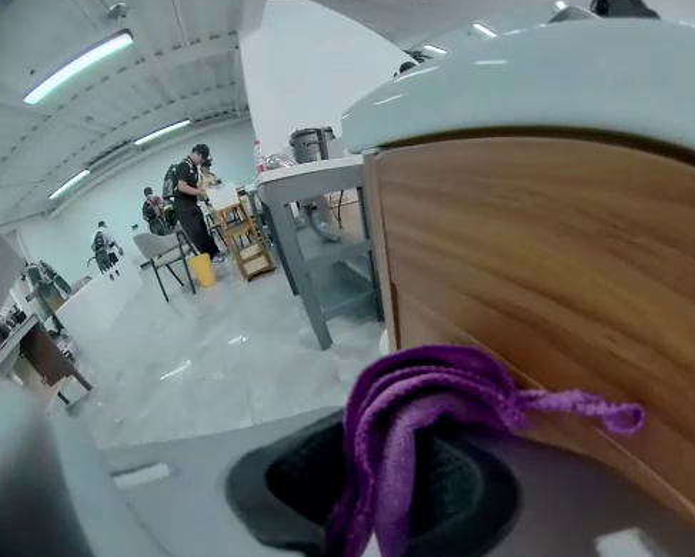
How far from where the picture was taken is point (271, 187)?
2.354ft

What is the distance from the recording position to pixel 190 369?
3.679ft

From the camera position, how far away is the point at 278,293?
167.5 cm

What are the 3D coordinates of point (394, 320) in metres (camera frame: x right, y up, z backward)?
(0.038, -0.034, -0.168)

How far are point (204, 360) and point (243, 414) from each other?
55.9 cm

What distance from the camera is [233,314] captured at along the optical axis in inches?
61.26

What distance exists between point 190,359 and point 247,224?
1273mm

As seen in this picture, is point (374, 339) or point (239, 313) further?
point (239, 313)

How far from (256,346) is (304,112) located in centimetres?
299.5

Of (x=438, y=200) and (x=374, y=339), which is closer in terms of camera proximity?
(x=438, y=200)

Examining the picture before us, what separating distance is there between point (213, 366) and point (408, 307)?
4.445 ft

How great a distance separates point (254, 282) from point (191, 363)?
0.959m

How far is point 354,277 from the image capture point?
1238 mm

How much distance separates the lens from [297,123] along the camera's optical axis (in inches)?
102.25

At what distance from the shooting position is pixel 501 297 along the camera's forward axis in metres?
0.083

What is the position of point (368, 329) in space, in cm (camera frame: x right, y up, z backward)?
(10.9, -26.4, -109.5)

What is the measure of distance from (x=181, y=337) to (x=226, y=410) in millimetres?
940

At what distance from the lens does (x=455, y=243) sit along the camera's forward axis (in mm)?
99

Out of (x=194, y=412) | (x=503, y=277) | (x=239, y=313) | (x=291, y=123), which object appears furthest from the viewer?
(x=291, y=123)

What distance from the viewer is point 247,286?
1.944 m

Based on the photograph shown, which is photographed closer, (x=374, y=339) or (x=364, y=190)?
(x=364, y=190)

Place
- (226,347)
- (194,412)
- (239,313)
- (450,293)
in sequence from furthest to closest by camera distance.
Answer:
(239,313) → (226,347) → (194,412) → (450,293)

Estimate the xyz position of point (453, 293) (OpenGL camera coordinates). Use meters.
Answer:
(0.058, -0.008, -0.109)
